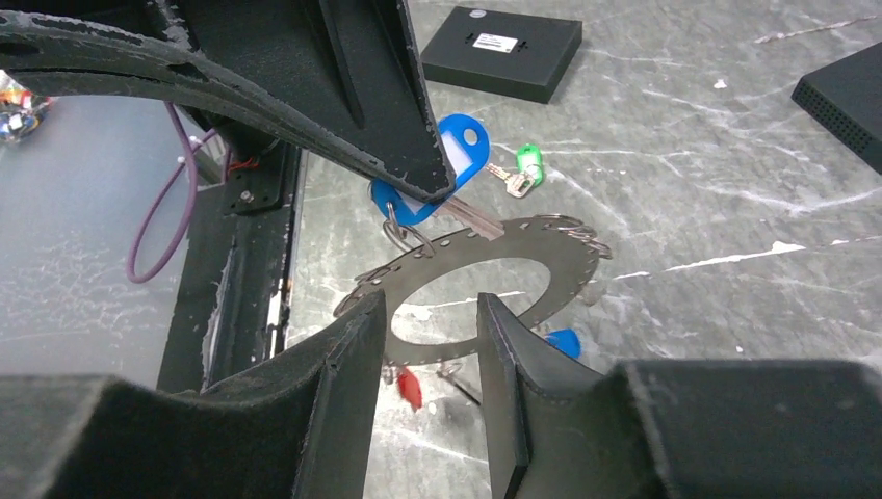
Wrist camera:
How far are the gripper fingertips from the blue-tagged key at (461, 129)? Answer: ~2.4 inches
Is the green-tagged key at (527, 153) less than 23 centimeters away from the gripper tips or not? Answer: no
